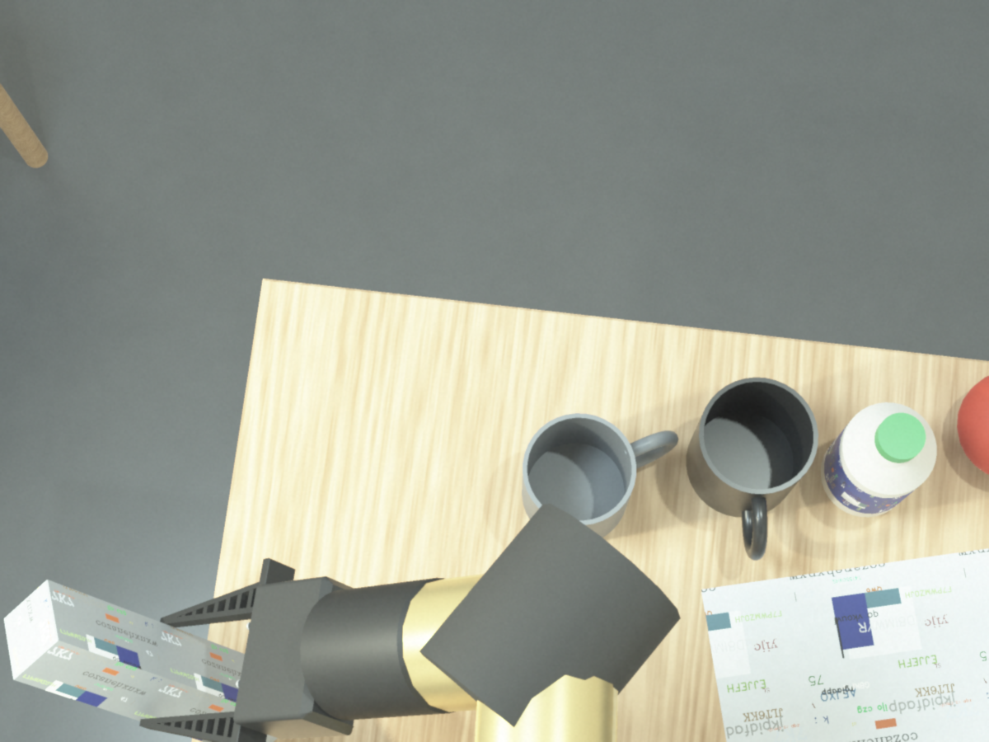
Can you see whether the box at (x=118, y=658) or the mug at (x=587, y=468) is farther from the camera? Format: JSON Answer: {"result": "mug"}
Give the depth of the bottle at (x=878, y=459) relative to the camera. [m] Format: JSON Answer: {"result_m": 1.23}
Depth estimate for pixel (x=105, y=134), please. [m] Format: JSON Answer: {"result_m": 2.32}
